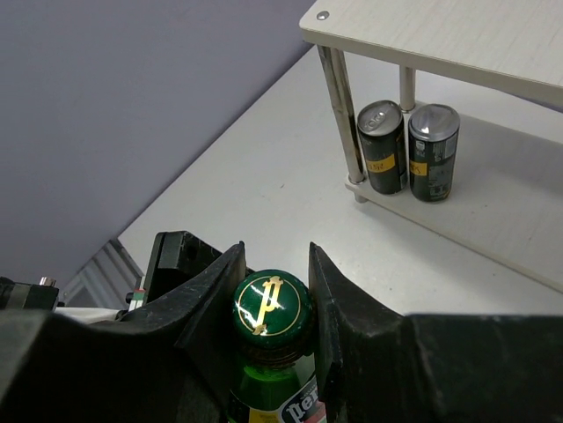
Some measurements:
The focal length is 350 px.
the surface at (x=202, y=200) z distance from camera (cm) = 71.7
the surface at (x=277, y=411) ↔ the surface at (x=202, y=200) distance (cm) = 63.6
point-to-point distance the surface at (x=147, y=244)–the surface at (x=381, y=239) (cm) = 46.5
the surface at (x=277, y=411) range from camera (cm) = 11.2
